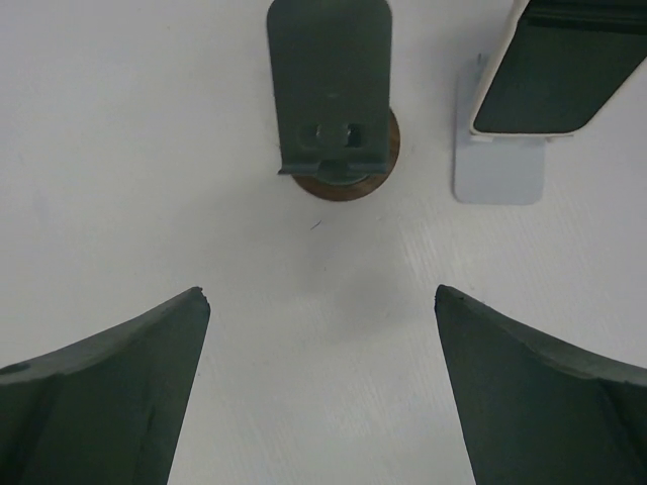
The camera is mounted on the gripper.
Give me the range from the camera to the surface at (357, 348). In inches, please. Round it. 12
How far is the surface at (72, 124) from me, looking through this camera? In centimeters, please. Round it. 33
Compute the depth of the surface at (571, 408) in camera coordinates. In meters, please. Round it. 0.07
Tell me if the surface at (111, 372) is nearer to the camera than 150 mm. yes
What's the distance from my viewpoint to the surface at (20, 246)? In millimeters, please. 341
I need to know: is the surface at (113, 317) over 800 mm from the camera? no
